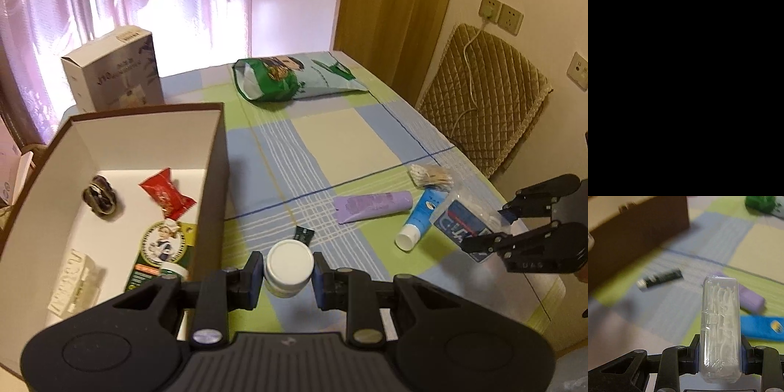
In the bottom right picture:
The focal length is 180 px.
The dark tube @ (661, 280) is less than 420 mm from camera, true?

Yes.

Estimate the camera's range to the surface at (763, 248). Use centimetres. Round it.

Approximately 35 cm.

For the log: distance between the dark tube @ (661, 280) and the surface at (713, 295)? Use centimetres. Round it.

Approximately 21 cm.

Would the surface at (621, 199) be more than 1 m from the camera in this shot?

No.

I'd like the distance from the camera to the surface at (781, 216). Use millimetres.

Approximately 404 mm.

